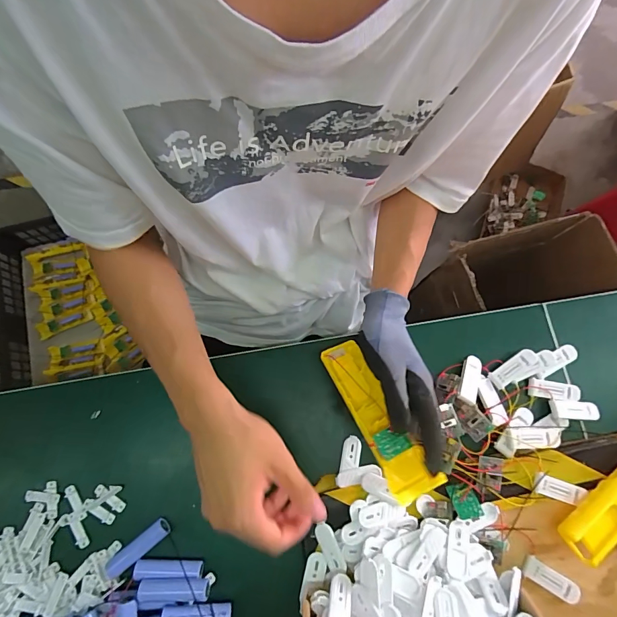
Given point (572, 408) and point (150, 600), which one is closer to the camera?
point (150, 600)

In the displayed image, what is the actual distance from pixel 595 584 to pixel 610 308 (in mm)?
317

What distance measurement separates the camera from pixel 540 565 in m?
0.379

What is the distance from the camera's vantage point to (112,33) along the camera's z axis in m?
0.207

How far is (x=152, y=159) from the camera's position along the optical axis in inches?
11.24

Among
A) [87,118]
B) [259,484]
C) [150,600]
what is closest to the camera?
[87,118]

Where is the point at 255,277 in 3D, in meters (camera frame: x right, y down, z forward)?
(-0.067, -0.039, 0.473)

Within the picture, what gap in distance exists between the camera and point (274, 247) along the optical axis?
446 mm

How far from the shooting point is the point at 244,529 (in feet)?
0.955

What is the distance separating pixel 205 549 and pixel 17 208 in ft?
4.169

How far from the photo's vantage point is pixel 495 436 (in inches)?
16.50

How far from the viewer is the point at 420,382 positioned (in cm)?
36.2

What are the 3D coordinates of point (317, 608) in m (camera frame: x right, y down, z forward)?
(0.008, 0.277, 0.346)

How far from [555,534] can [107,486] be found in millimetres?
473

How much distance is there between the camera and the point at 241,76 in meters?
0.237

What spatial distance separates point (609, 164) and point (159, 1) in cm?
167.0

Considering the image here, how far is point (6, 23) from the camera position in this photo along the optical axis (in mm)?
199

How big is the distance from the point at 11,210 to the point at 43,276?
25.0 cm

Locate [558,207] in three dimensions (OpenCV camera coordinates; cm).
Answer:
(85.0, -34.3, 127.3)

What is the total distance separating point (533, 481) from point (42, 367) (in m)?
1.263

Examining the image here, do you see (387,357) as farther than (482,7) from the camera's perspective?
Yes

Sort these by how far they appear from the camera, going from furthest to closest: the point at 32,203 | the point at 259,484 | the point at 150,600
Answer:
1. the point at 32,203
2. the point at 150,600
3. the point at 259,484

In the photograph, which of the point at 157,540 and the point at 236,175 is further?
the point at 157,540
